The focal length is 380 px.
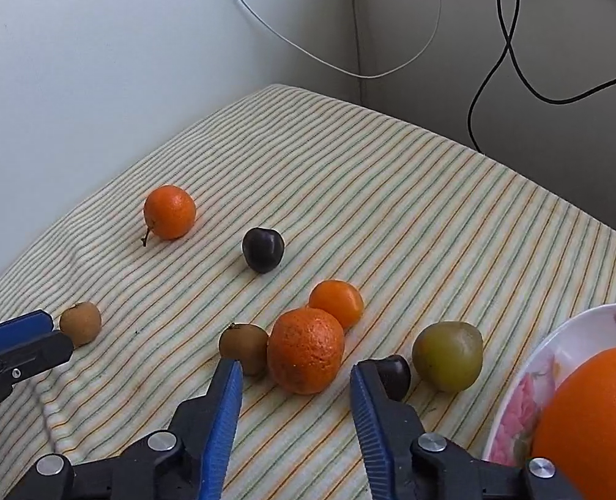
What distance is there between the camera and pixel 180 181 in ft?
0.965

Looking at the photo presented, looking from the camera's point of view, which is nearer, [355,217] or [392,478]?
[392,478]

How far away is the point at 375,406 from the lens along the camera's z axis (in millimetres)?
91

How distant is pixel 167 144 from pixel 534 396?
35.7 centimetres

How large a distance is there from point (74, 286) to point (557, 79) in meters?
0.492

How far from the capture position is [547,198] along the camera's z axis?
0.230 meters

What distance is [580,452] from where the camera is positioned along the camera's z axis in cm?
8.6

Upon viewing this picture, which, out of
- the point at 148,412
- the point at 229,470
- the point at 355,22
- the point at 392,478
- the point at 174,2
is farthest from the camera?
the point at 355,22

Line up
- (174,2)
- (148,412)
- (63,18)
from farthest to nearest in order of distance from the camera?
(174,2), (63,18), (148,412)

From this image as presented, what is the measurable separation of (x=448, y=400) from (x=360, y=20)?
48.7 centimetres

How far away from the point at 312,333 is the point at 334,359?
0.050 feet

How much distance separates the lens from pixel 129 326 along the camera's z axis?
0.203 meters

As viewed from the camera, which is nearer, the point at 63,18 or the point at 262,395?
the point at 262,395

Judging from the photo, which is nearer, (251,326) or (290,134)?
(251,326)

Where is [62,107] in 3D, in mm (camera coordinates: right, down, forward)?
(-206, -126, 254)

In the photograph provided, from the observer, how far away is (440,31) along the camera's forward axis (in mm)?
378

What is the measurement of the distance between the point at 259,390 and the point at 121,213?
0.195 metres

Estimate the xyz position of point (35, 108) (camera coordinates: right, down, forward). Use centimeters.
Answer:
(-22.3, -12.3, 23.5)

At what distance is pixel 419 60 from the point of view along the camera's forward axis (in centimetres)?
42.7

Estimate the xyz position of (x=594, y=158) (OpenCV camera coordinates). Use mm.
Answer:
(331, -111, 331)

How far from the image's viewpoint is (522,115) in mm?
373

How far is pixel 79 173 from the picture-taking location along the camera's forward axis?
29.6cm

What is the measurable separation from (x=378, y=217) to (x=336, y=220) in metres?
0.027
